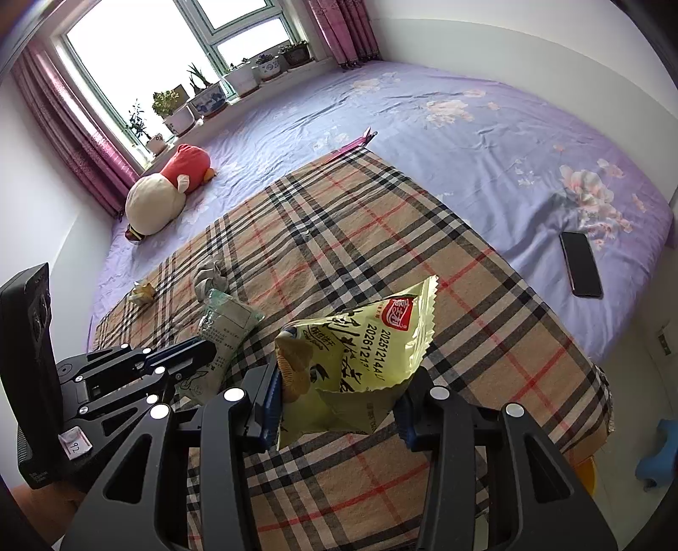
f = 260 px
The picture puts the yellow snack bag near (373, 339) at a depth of 9 cm.
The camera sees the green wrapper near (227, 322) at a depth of 18 cm.
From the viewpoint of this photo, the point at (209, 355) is 17 cm away.
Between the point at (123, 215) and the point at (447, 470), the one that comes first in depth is the point at (447, 470).
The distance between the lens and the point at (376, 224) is 22 cm.
